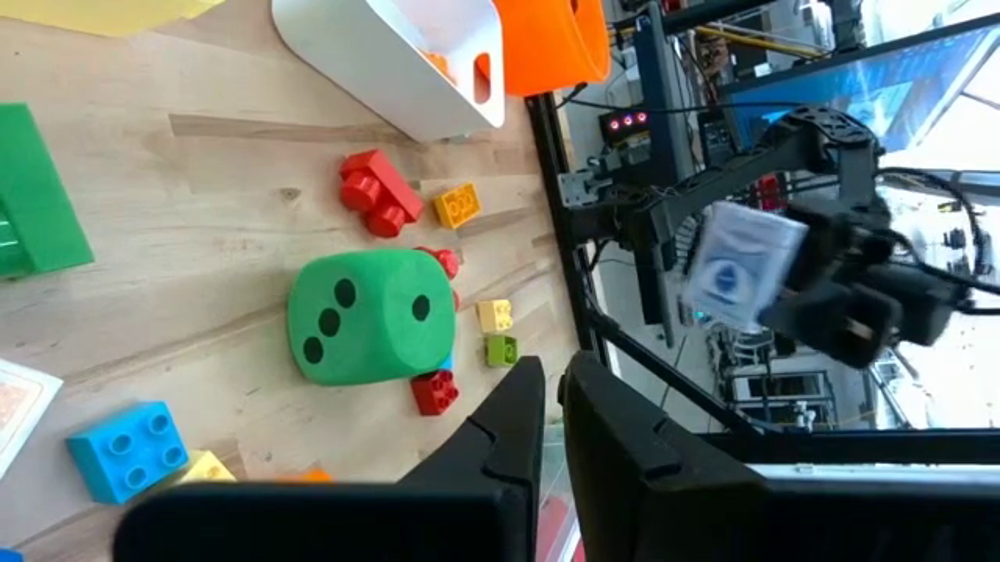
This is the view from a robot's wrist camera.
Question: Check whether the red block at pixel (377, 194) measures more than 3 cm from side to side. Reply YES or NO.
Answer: YES

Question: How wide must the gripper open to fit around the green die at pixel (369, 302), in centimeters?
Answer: approximately 10.2 cm

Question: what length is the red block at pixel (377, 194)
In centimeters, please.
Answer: approximately 6.4 cm

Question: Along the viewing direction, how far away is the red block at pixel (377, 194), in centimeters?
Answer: approximately 37.6 cm

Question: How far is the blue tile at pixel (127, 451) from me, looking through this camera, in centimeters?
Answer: approximately 21.3 cm

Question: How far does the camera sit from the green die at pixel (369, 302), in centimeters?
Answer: approximately 28.6 cm

